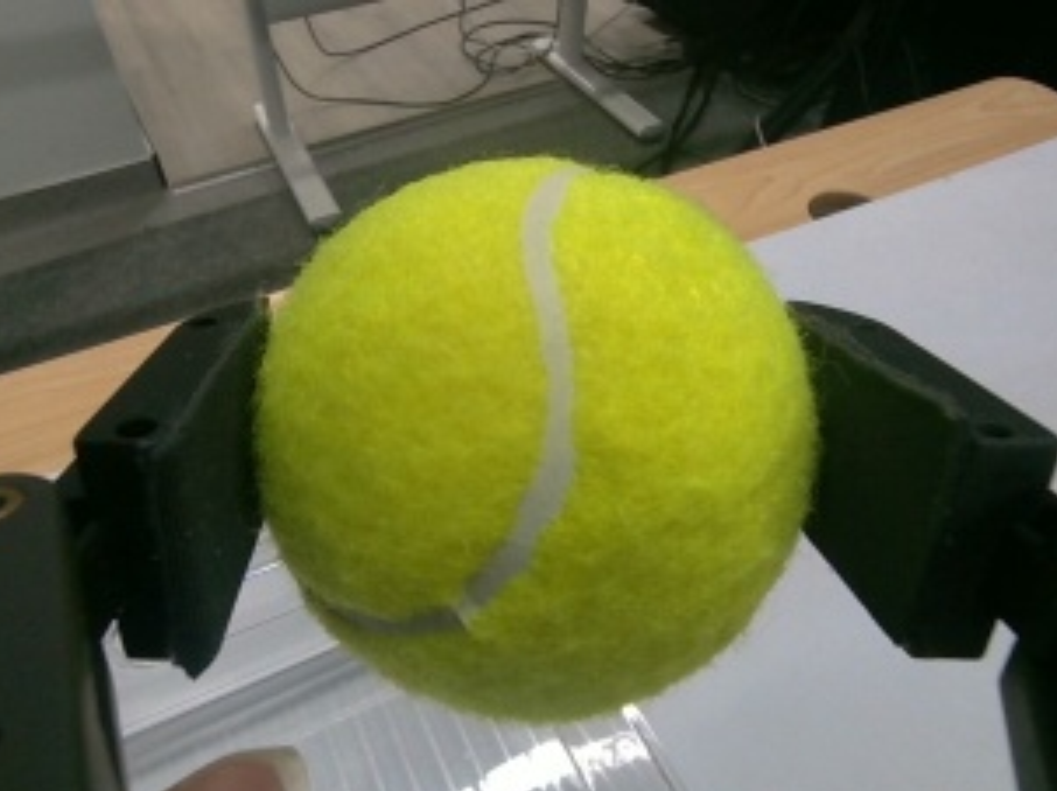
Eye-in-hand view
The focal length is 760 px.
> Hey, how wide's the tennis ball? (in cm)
6.8
